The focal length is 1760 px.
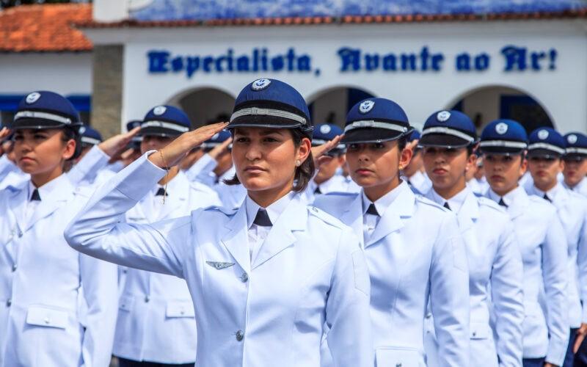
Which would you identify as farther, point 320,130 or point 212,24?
point 212,24

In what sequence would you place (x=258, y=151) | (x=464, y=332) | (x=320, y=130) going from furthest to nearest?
1. (x=320, y=130)
2. (x=464, y=332)
3. (x=258, y=151)

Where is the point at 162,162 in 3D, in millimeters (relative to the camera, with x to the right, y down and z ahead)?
(-476, -76, 6410)

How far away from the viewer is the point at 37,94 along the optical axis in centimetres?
961

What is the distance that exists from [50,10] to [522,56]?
1931cm

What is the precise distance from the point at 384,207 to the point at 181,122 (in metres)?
4.54

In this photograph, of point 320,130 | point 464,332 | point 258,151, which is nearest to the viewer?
point 258,151

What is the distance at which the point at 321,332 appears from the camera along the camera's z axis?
6.44 metres

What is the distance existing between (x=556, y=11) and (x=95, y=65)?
12311mm

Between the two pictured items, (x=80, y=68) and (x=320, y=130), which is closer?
(x=320, y=130)

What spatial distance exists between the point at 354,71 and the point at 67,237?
1384 inches

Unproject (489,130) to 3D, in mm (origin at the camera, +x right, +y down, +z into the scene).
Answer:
(1459, -395, 13109)

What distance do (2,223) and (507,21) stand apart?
98.2 ft

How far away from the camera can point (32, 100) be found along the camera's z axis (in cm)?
946

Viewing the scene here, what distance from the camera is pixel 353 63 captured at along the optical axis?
4125cm

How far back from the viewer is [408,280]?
8211mm

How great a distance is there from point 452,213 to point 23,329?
2.28 meters

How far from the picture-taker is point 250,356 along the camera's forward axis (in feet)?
20.3

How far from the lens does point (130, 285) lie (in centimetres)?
1186

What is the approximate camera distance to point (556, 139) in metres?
16.4

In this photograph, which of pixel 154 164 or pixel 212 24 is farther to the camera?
pixel 212 24

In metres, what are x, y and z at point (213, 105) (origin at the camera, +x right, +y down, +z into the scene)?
(-2.30, -2.24, 50.56)

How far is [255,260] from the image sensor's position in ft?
20.9
